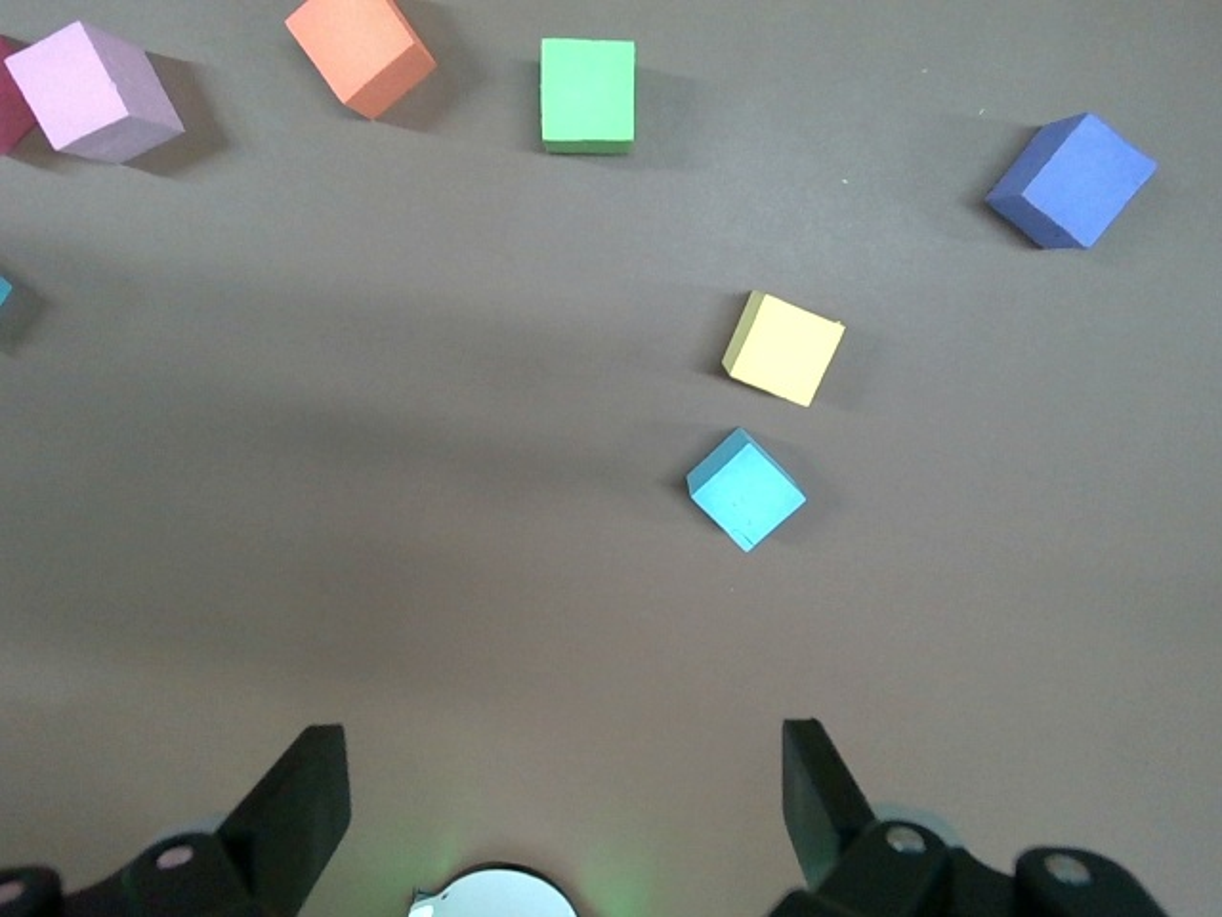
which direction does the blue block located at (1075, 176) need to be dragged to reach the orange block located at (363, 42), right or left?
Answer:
left
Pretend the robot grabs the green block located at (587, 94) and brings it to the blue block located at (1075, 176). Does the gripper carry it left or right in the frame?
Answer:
right
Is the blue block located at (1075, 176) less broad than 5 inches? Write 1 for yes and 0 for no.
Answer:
1
